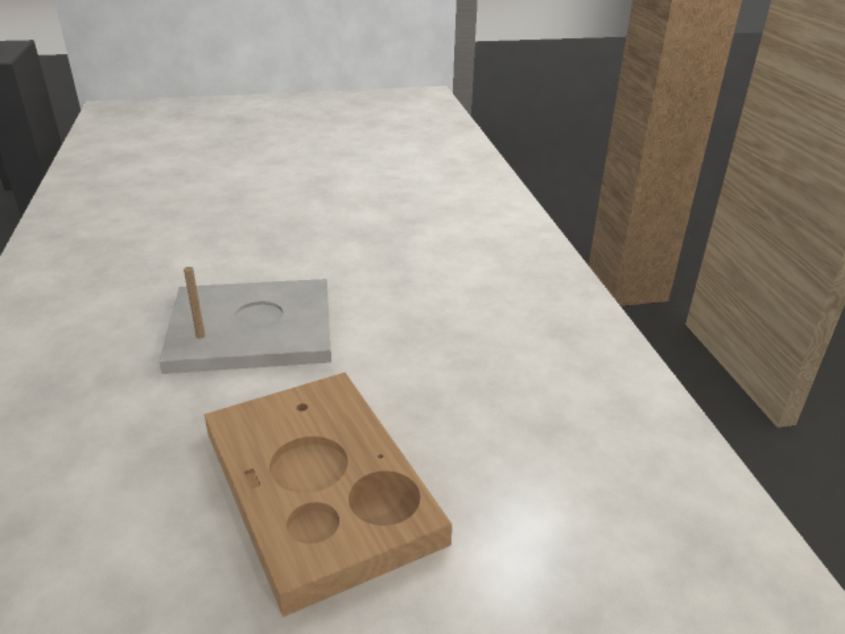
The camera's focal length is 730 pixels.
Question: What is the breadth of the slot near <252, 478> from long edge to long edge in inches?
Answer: around 0.3 inches

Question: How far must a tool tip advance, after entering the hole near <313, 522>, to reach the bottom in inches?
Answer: around 0.3 inches

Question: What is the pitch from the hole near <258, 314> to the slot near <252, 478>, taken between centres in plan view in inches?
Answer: around 8.4 inches

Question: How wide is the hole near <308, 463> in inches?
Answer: around 2.1 inches

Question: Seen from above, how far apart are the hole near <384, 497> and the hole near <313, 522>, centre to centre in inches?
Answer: around 1.9 inches

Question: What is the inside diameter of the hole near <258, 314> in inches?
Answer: around 1.7 inches

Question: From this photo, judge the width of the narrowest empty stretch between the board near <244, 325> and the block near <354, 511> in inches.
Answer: around 1.7 inches

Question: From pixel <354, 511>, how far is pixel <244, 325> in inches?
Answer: around 9.4 inches

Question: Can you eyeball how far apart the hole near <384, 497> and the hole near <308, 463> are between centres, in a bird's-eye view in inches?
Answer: around 2.4 inches

